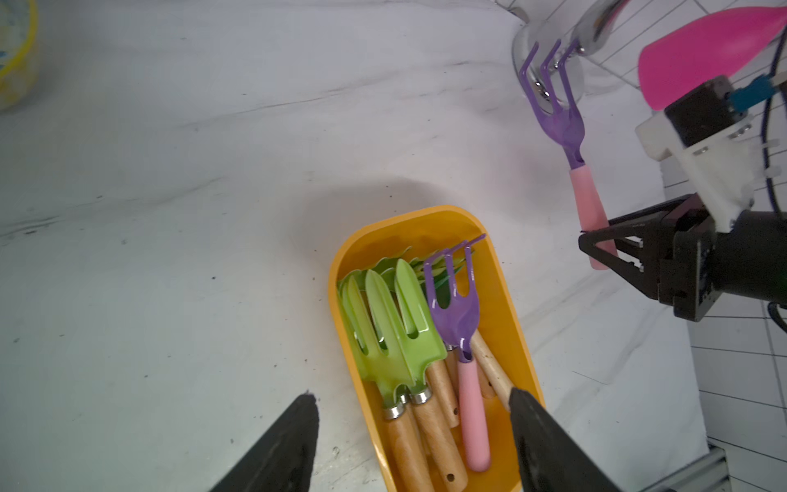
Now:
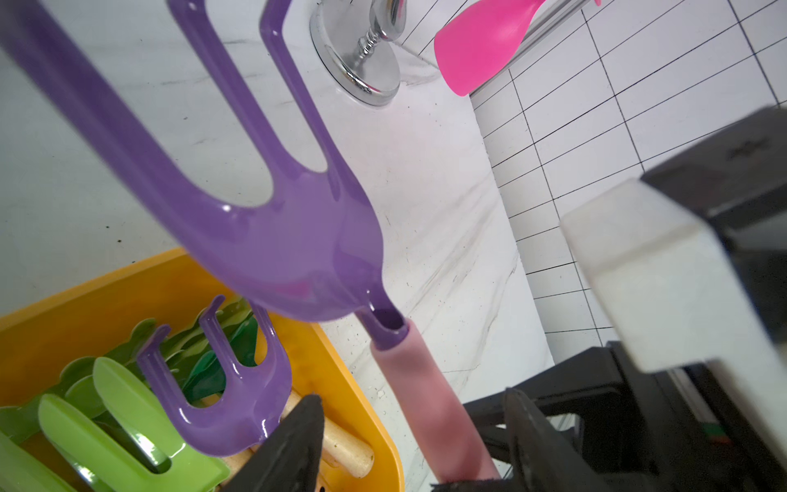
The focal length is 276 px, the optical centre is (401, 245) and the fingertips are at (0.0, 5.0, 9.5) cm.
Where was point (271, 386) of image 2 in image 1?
[467, 315]
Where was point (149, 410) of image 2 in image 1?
[415, 299]
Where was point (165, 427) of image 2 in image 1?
[419, 313]
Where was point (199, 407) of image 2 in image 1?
[439, 306]
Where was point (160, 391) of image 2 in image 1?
[426, 286]
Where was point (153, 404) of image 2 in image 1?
[418, 296]
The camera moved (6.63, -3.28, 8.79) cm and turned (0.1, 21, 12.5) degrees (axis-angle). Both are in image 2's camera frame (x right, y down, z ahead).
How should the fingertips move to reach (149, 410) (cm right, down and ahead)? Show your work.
Match in image 1: (415, 299)
Lens distortion: small
Without the rotation = (415, 299) rotated by (-0.1, -21, -12.5) degrees = (324, 309)
Parallax in x = 324 - 149 = 175 px
Pixels from centre = 324 - 401 = -77 px
Depth = (focal length * move right - pixels from centre * move ahead) / parallax = (276 * 6.63 - (-77) * 8.79) / 175 = (1829.88 - (-676.83)) / 175 = 2506.71 / 175 = 14.3 cm
Right of the camera: about -13.2 cm
Down from the camera: about 8.0 cm
Offset = (right, down, depth) - fingertips = (-13.2, 8.0, 14.3) - (0.0, 5.0, 9.5) = (-13.2, 3.0, 4.8) cm
If I closed now, would that point be between the fingertips? no
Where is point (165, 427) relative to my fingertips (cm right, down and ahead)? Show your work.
Match in image 1: (419, 313)
Lens distortion: small
Without the rotation = (419, 313) rotated by (-0.1, -21, -12.5) degrees = (331, 322)
Parallax in x = 331 - 165 = 166 px
Pixels from centre = 331 - 401 = -70 px
Depth = (focal length * move right - pixels from centre * move ahead) / parallax = (276 * 6.63 - (-70) * 8.79) / 166 = (1829.88 - (-615.3)) / 166 = 2445.18 / 166 = 14.7 cm
Right of the camera: about -12.6 cm
Down from the camera: about 9.1 cm
Offset = (right, down, depth) - fingertips = (-12.6, 9.1, 14.7) - (0.0, 5.0, 9.5) = (-12.6, 4.1, 5.2) cm
If I closed now, would that point be between the fingertips? no
